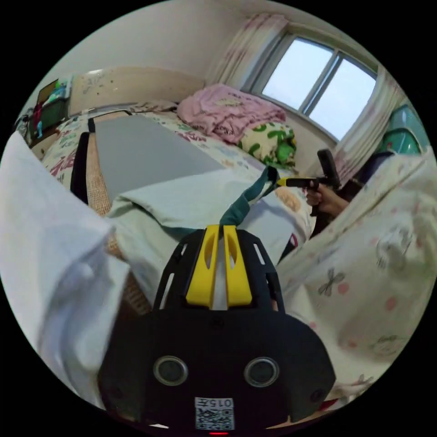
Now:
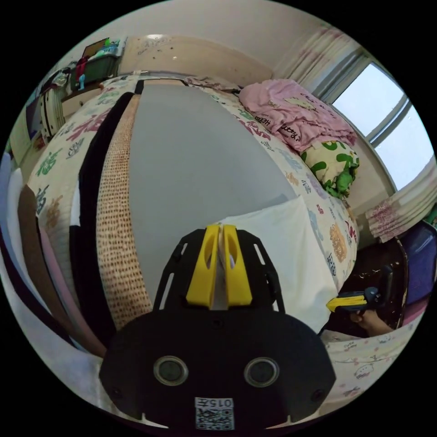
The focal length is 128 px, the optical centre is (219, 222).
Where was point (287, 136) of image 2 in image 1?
[221, 134]
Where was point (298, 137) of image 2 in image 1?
[230, 131]
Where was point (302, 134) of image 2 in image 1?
[233, 128]
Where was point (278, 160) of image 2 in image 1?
[214, 153]
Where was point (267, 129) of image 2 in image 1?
[204, 132]
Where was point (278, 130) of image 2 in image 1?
[212, 131]
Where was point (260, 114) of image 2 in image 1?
[195, 123]
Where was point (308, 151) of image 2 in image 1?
[242, 139]
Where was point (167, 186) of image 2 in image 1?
[134, 187]
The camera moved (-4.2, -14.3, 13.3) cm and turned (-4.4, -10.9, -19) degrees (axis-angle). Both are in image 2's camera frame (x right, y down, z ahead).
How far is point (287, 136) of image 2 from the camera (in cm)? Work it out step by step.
Same point in image 1: (221, 134)
Lens distortion: too large to triangulate
Depth by eye ≈ 75.1 cm
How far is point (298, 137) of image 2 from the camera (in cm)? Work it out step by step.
Same point in image 1: (230, 131)
Lens distortion: too large to triangulate
Depth by eye ≈ 71.1 cm
